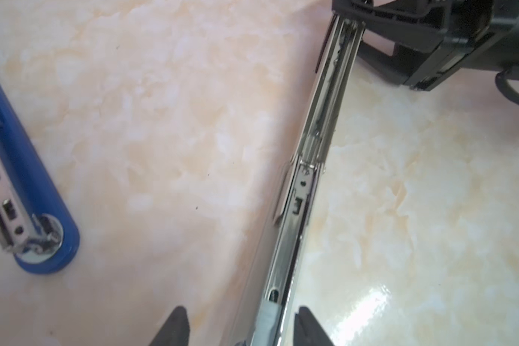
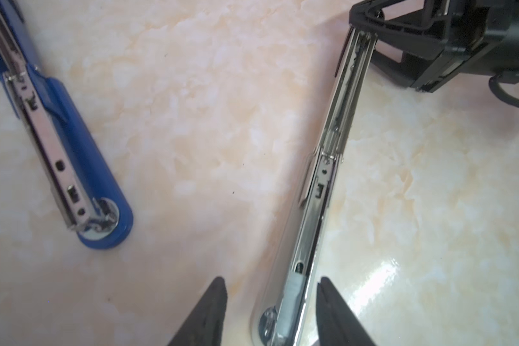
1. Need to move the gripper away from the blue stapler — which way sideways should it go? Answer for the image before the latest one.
right
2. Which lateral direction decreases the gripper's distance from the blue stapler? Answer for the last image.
left
